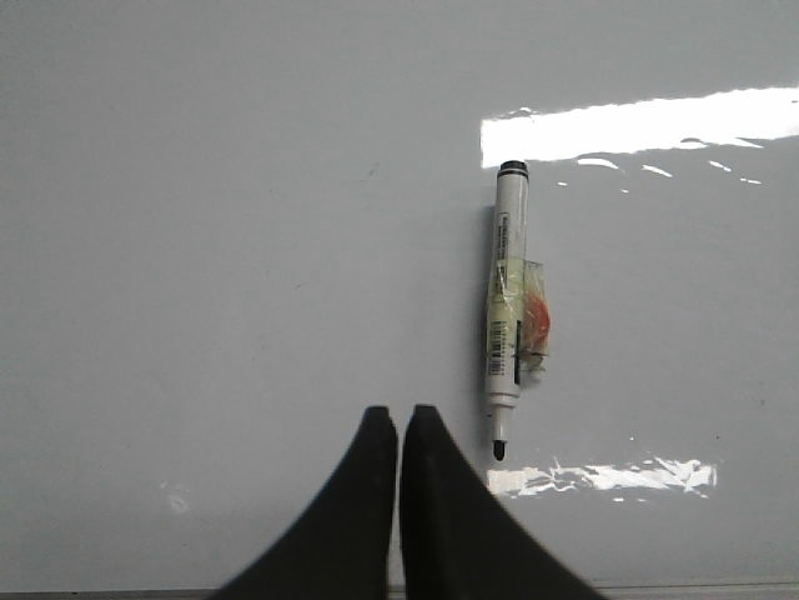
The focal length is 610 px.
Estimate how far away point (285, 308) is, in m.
0.30
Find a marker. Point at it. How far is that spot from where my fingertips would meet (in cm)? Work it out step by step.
Where the fingertips would meet: at (398, 450), depth: about 11.6 cm
Marker: at (506, 281), depth: about 26.9 cm
Ahead = object depth - fingertip depth = 26.9 - 11.6 = 15.3 cm
Right of the fingertips: about 4.7 cm
Down from the fingertips: about -3.0 cm
Straight-line distance = sqrt(ahead^2 + right^2 + down^2) = sqrt(15.3^2 + 4.7^2 + (-3.0)^2) = 16.3 cm
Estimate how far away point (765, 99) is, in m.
0.32
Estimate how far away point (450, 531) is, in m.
0.07
